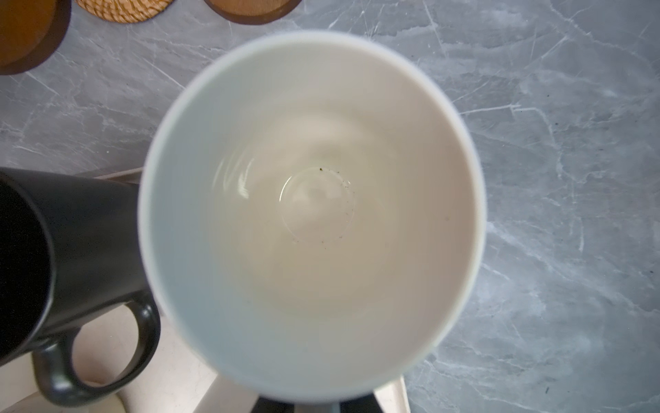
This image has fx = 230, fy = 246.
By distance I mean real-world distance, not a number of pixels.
Between the point at (540, 195) and the point at (202, 365), the distance is 12.3 in.
In camera coordinates, the point at (202, 365) has a depth of 7.4 in.
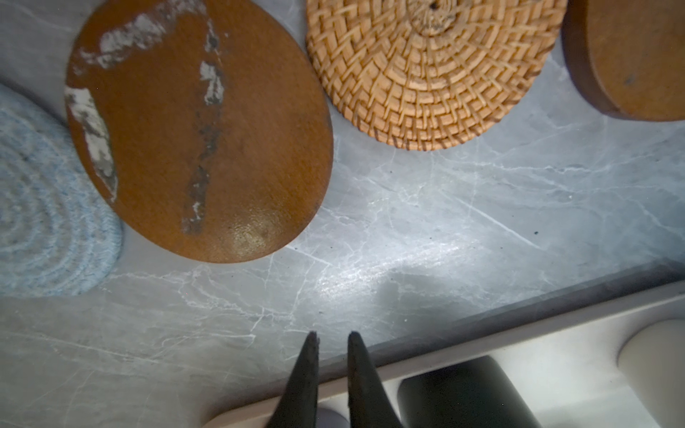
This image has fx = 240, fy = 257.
Between the point at (220, 215) and the point at (307, 381), the distance is 3.1 in.
In camera coordinates, the point at (220, 215) has a depth of 4.5 in.
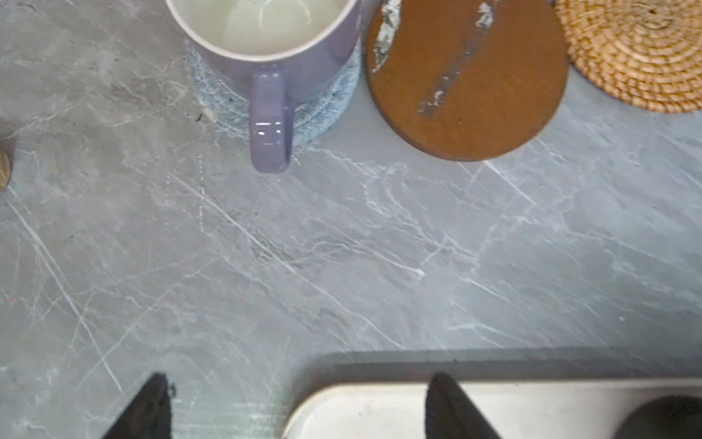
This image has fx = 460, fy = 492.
Between the point at (167, 311) and the point at (665, 40), the distance is 12.1 in.
In camera coordinates, the point at (90, 288) has a depth of 10.0 in.
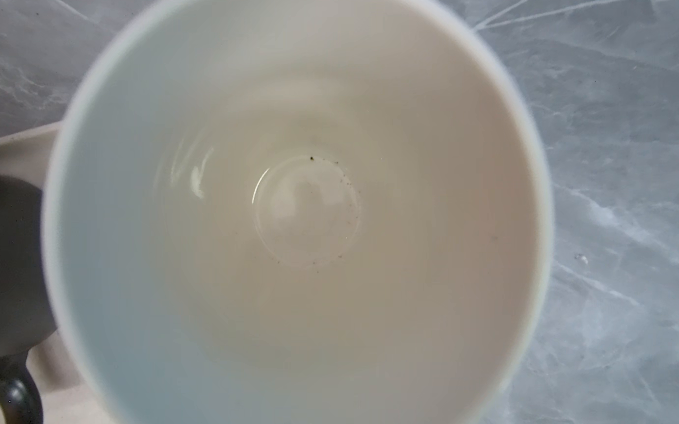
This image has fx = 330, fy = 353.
Between the point at (630, 113) and the point at (273, 407), the distance is 7.8 in.
In camera coordinates, the point at (630, 113) has a depth of 6.6 in.
